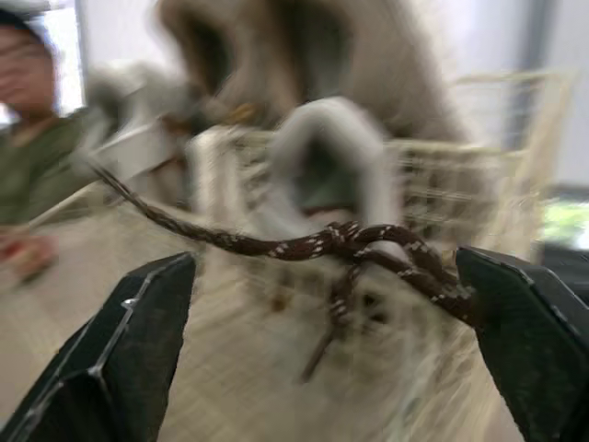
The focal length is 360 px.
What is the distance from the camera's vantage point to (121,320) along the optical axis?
0.064 meters

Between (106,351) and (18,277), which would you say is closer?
(106,351)

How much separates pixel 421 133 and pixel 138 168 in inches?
5.99

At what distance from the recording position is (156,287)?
0.248 ft

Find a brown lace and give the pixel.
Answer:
(341, 241)

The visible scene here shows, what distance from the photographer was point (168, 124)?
0.730ft

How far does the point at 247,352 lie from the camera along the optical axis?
269 millimetres

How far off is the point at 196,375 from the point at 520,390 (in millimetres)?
224

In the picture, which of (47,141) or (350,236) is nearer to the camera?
(350,236)

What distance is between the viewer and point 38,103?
34.27 inches

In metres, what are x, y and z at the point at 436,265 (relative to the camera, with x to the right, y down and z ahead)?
(0.036, 0.011, 0.091)

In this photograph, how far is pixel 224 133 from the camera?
23.1cm

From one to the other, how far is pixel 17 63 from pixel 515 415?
1.119m

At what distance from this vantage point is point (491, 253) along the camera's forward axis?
8.8 centimetres

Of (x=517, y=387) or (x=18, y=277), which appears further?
(x=18, y=277)

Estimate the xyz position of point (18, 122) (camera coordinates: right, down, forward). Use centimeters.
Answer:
(-67.9, -24.4, 87.8)

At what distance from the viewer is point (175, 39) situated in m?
0.234

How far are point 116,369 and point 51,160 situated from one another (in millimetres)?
1001
